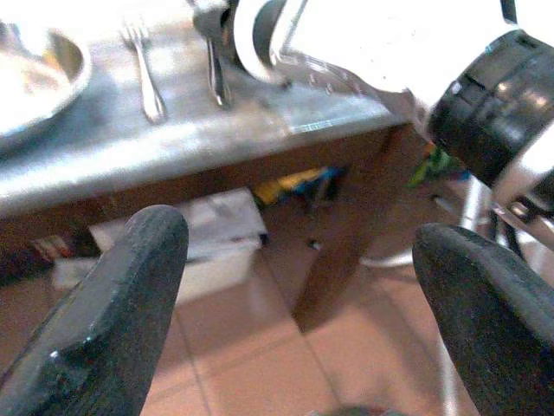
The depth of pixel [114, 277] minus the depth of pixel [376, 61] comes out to -0.097m.
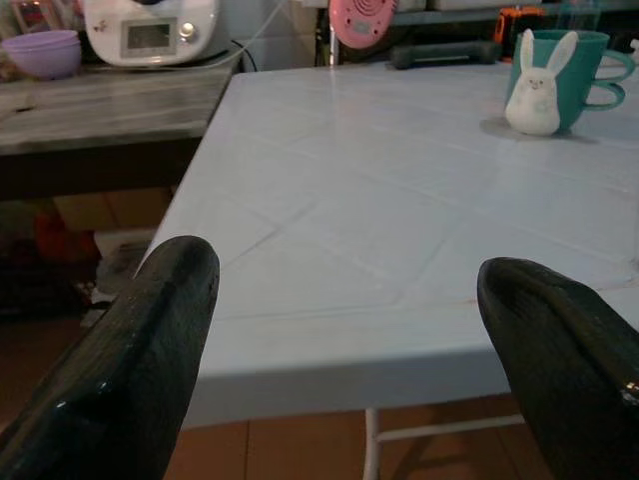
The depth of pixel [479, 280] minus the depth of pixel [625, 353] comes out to 0.043m.
